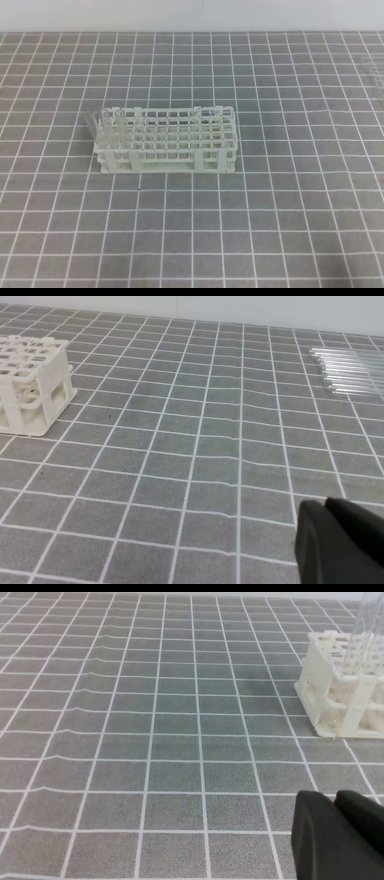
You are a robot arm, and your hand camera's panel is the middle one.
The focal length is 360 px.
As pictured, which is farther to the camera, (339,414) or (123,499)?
(339,414)

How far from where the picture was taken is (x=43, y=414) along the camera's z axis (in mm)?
386

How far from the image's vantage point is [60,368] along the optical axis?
0.408 m

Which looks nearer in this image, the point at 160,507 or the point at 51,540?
the point at 51,540

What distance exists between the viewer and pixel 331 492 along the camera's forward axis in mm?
334

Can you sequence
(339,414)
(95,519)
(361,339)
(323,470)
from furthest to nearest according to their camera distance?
(361,339) > (339,414) > (323,470) > (95,519)

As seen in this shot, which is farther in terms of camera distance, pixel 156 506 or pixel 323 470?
pixel 323 470

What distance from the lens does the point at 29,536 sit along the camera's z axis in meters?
0.280

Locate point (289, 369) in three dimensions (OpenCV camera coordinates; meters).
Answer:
(0.157, -0.123, 0.555)

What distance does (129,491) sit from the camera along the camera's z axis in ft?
1.062

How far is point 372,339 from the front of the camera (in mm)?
681

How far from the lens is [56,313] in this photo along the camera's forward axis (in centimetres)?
72.2

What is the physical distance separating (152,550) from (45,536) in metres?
0.083

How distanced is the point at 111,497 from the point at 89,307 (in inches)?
21.89

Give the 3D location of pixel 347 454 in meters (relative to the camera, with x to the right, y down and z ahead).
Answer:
(0.169, 0.005, 0.383)

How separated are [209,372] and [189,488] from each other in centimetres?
25.3

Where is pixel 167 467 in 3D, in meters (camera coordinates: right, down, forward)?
(-0.018, 0.017, 0.352)

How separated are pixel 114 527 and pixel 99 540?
0.016 meters

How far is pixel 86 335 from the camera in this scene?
631 millimetres

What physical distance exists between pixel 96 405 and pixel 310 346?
40.0cm

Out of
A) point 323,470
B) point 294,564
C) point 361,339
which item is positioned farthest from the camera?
point 361,339

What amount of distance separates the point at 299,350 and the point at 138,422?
1.134 ft

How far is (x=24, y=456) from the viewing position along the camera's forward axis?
1.173 ft
